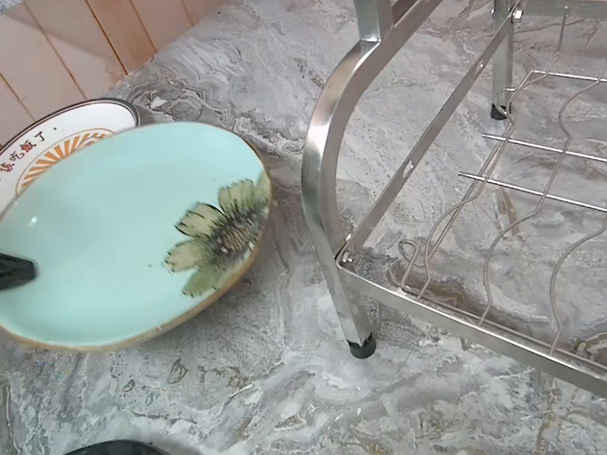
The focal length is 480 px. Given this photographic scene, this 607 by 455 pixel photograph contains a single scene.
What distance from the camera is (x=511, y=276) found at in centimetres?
29.3

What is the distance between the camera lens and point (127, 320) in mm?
316

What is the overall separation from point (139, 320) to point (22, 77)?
452 mm

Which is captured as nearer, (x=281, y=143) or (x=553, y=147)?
(x=553, y=147)

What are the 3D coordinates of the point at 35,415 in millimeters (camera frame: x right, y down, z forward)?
(-176, 117, 326)

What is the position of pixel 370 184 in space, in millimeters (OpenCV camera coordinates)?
(54, -31, 382)

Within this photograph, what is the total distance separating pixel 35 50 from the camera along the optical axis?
62.1 centimetres

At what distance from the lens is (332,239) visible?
224mm

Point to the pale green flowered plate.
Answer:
[120,246]

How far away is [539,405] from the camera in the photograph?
240mm

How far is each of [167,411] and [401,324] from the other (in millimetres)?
153

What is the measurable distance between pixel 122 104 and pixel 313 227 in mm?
399

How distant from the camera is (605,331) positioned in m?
0.254

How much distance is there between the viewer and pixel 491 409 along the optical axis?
24.5cm

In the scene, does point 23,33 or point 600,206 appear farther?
point 23,33

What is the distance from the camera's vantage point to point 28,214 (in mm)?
371

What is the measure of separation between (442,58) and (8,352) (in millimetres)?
445

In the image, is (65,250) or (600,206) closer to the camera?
(600,206)
